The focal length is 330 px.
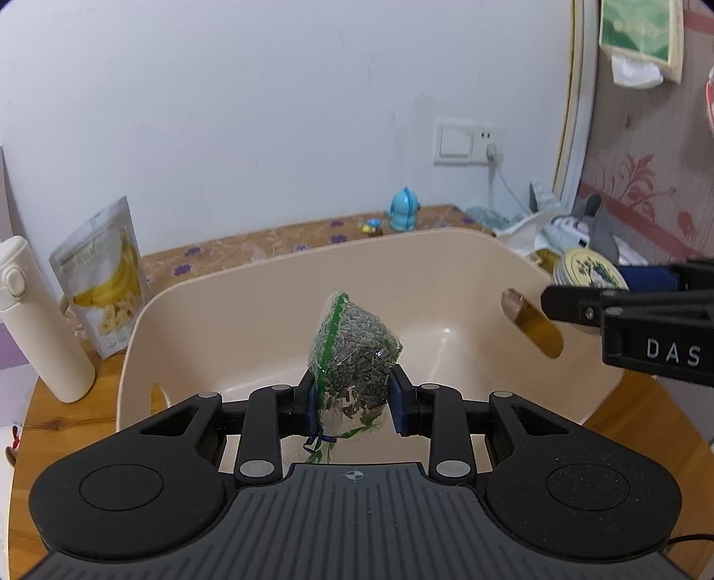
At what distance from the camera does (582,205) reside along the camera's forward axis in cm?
57.9

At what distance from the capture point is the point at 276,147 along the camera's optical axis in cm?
48.5

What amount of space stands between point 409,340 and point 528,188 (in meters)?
0.615

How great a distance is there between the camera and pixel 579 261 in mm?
158

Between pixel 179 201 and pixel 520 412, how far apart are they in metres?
0.543

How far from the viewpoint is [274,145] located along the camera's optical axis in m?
0.482

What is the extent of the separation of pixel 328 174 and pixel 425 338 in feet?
1.125

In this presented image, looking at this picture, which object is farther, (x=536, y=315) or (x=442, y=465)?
(x=536, y=315)

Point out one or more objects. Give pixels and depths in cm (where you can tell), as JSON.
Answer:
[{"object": "banana-chip pouch", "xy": [105, 276], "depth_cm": 28.6}, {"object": "white bottle", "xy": [40, 321]}, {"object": "tin", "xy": [589, 267], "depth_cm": 15.6}, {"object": "beige plastic basket", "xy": [277, 285], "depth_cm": 26.0}]

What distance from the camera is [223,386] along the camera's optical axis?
0.929ft

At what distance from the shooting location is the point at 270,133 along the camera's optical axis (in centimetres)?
46.8

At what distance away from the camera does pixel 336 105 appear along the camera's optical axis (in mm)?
476

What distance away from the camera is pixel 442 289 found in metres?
0.322

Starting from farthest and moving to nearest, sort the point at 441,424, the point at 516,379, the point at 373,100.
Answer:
the point at 373,100 → the point at 516,379 → the point at 441,424

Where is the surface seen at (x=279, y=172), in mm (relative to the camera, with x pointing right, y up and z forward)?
(-124, 196, 510)

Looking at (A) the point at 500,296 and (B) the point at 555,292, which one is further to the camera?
(A) the point at 500,296

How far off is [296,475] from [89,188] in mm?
573

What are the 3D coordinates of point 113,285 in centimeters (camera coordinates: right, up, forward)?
(-26.7, 0.8, 29.8)
